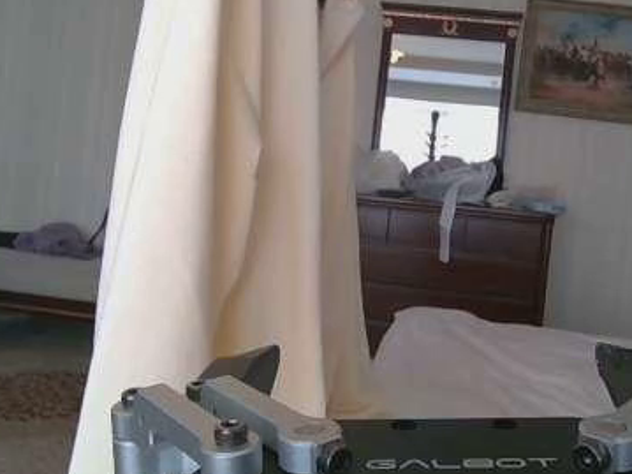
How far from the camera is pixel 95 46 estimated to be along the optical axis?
404.9 centimetres

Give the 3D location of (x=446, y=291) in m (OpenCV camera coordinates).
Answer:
(0.619, 0.256, 3.242)

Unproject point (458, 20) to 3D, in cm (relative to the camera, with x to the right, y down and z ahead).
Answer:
(75.9, -115.4, 357.3)

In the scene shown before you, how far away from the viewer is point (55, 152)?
13.568ft

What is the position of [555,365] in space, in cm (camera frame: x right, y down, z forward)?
(49.1, 26.4, 138.7)

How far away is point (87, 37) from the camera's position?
4.06m

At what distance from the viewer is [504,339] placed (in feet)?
5.22

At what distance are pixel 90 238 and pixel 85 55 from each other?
1039mm

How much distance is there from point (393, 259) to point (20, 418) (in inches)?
64.53

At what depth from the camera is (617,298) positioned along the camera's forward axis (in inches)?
139.81

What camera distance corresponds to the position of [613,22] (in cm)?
345.2

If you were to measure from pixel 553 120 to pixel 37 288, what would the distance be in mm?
2672

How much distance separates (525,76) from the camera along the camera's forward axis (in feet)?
11.68

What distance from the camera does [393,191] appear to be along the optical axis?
3383 mm

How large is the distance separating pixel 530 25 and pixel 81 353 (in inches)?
109.99

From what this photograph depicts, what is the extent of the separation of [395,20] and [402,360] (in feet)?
8.87

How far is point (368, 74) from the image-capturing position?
369.9 centimetres

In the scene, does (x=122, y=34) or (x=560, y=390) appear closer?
(x=560, y=390)

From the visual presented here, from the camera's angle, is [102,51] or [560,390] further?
[102,51]

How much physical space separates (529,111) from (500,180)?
0.41 meters
